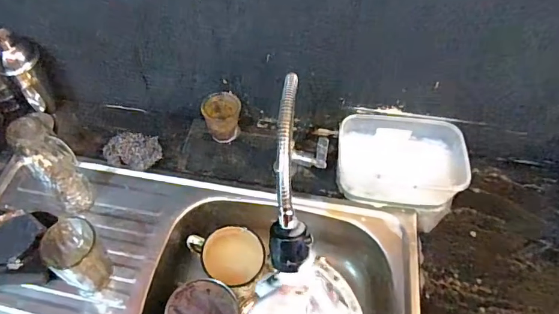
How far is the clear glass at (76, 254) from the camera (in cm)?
64.5
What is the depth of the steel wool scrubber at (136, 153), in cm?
79.9
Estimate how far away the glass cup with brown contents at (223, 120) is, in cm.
81.9
